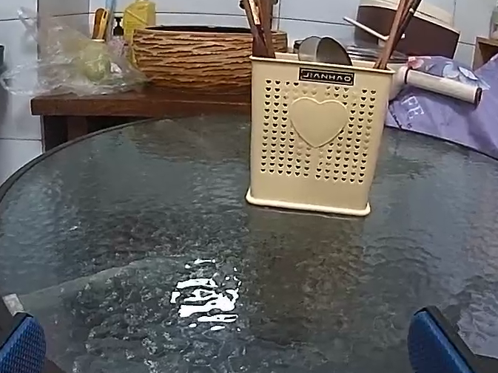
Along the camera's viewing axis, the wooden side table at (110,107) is 963 millimetres out.
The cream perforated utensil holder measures 131 millimetres across.
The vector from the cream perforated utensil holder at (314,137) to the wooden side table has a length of 633 millimetres.
